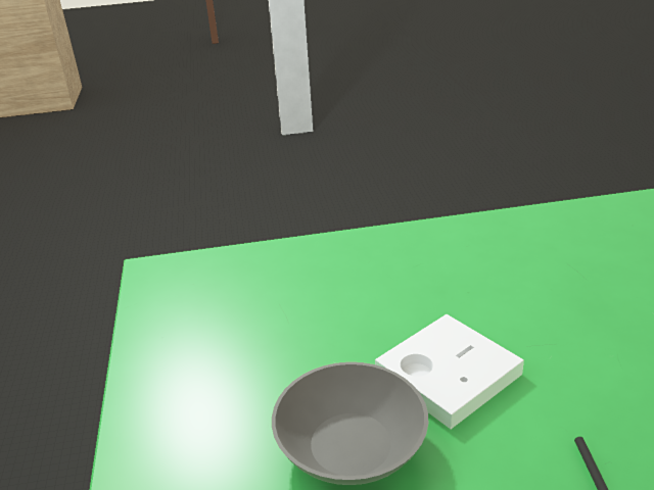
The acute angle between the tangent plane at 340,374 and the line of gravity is 26 degrees.
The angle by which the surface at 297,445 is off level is 44 degrees.
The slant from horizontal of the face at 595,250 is 0 degrees.
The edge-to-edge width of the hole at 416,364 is 1.1 in.
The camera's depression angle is 32 degrees.
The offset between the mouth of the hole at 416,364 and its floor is 0.4 in.
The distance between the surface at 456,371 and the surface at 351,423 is 3.8 in.
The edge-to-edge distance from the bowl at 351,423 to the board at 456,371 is 0.7 in.
